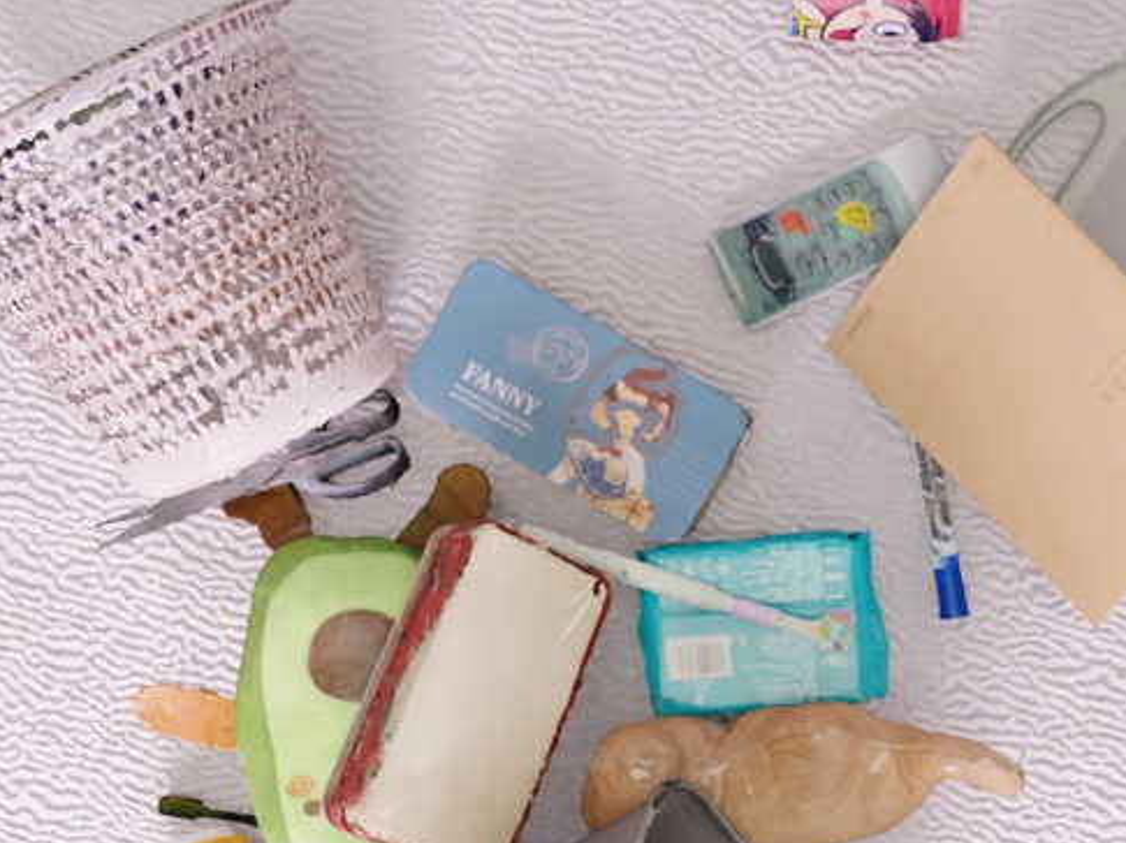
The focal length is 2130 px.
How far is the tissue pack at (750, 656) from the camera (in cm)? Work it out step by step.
Edge pixels: (637, 627), (887, 627)
True size parallel to the image plane ≈ 13.3 cm
Size in pixels = 887 − 637 = 250 px
Depth = focal length × true size ÷ size in pixels = 2130 × 13.3 ÷ 250 = 113.3 cm
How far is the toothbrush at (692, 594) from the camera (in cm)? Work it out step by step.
Edge pixels: (509, 527), (843, 636)
True size parallel to the image plane ≈ 18.1 cm
Size in pixels = √((843 − 509)² + (636 − 527)²) = 351 px
Depth = focal length × true size ÷ size in pixels = 2130 × 18.1 ÷ 351 = 109.8 cm
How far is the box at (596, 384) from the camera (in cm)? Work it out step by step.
Edge pixels: (435, 320), (719, 483)
True size parallel to the image plane ≈ 17.2 cm
Size in pixels = √((719 − 435)² + (483 − 320)²) = 327 px
Depth = focal length × true size ÷ size in pixels = 2130 × 17.2 ÷ 327 = 112.0 cm
